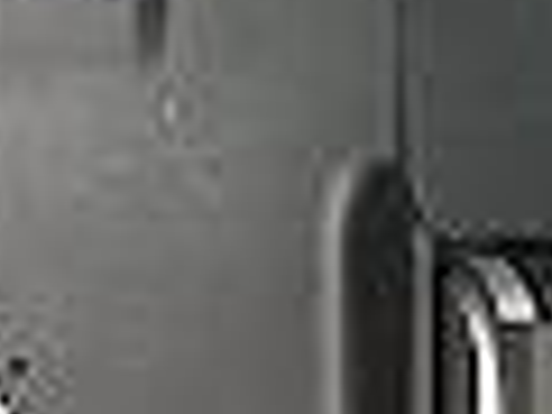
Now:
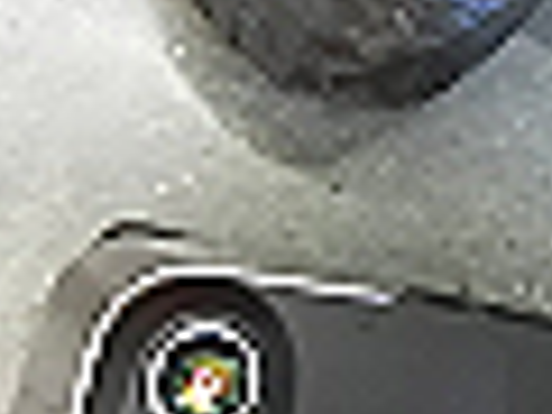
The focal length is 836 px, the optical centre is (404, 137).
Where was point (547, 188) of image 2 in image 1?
out of view
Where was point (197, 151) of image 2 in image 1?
out of view
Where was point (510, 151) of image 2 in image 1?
out of view
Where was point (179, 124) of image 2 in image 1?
out of view
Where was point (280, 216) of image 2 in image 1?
out of view
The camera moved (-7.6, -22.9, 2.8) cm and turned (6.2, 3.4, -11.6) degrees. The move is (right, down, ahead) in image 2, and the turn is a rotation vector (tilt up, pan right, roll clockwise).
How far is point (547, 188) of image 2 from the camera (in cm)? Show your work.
In image 1: out of view, so can't triangulate
Estimated depth ≈ 84.8 cm
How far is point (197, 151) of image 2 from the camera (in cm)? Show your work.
In image 1: out of view, so can't triangulate
Estimated depth ≈ 71.3 cm
